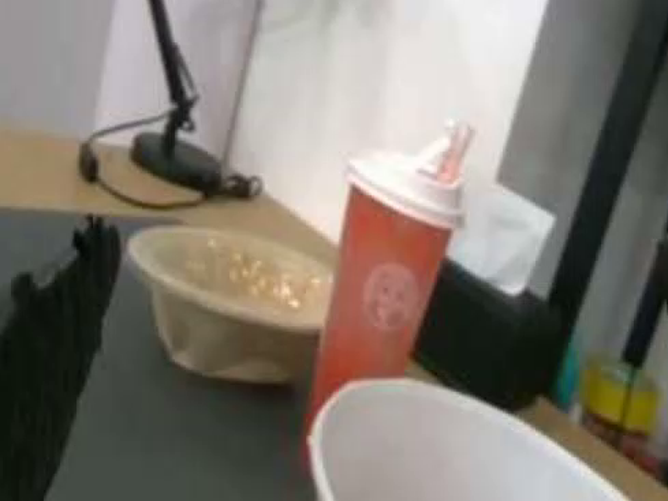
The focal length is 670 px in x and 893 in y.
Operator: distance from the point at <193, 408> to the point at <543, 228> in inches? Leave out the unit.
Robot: 17.0
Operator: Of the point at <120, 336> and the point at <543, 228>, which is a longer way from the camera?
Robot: point at <543, 228>
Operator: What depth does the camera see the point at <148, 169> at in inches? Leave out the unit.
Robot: 39.5
